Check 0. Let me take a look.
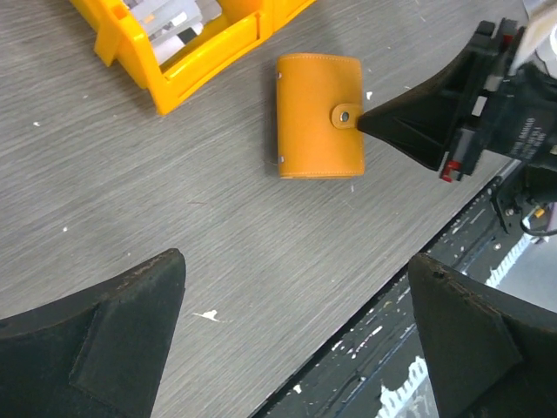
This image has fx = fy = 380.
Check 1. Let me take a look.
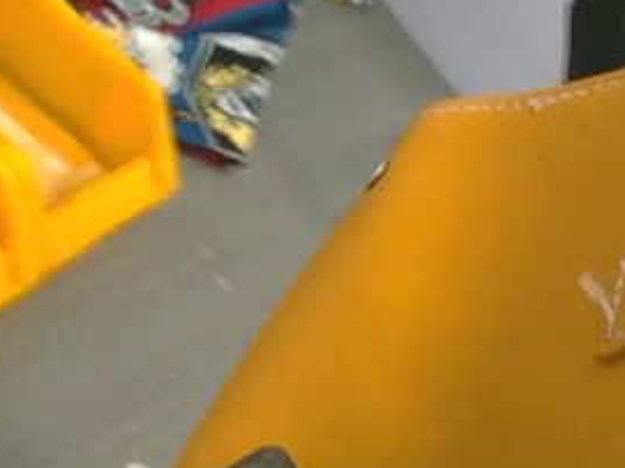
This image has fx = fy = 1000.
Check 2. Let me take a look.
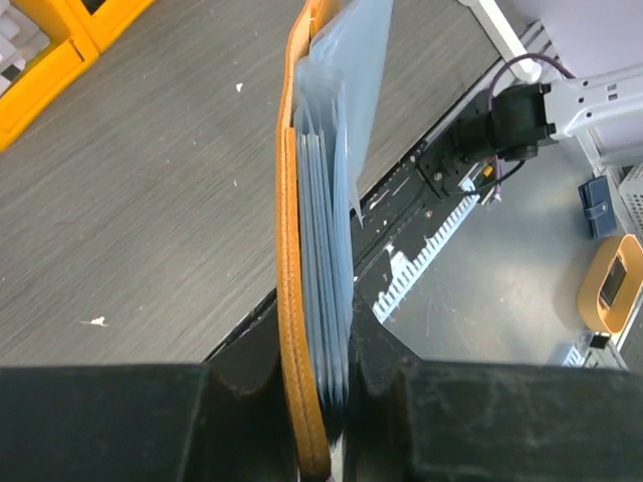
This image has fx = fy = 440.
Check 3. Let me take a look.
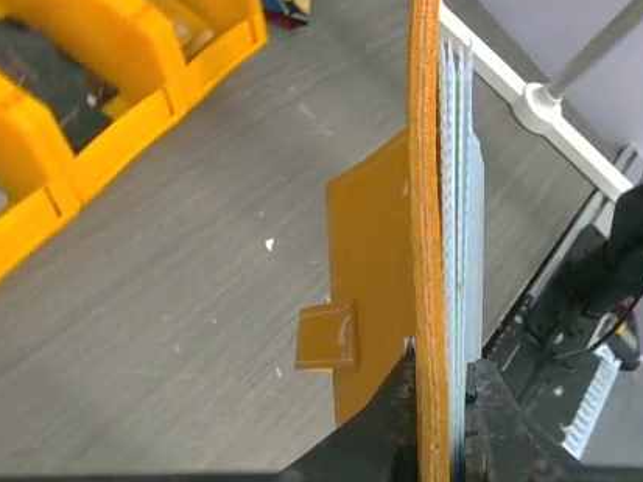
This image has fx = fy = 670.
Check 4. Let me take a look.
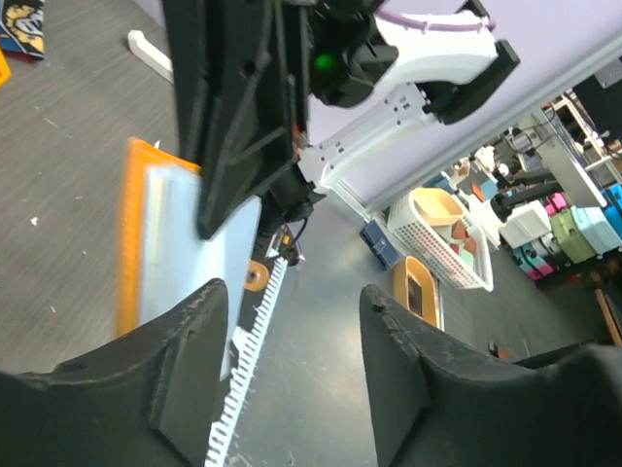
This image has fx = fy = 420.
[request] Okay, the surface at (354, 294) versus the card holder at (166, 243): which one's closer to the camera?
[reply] card holder at (166, 243)
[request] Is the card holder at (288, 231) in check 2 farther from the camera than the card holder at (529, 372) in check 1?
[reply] No
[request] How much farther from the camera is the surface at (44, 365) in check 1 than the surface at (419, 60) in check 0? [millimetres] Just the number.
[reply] 130
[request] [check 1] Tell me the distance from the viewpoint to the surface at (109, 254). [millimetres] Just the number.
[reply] 646
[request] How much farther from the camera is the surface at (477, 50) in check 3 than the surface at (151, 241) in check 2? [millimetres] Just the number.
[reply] 364
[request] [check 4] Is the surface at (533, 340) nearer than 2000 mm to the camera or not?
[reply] No
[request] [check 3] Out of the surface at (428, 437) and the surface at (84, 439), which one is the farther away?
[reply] surface at (84, 439)
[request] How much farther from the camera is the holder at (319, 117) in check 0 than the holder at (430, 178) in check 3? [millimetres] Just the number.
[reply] 215
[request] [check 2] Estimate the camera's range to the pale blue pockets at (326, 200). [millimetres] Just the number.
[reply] 82
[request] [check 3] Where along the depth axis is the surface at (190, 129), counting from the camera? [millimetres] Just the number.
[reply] 570
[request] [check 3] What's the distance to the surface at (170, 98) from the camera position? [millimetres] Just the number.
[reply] 523
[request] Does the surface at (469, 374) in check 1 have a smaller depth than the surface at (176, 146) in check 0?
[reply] Yes
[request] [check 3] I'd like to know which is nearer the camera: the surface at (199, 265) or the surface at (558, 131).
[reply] surface at (199, 265)
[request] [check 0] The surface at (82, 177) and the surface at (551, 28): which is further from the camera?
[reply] surface at (82, 177)
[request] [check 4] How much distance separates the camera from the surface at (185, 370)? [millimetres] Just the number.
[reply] 87
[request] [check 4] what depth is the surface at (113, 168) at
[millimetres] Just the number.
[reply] 569
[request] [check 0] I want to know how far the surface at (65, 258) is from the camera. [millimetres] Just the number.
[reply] 267
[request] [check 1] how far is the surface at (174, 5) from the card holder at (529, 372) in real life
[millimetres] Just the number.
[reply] 681
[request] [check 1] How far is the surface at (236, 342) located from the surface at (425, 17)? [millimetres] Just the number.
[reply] 456
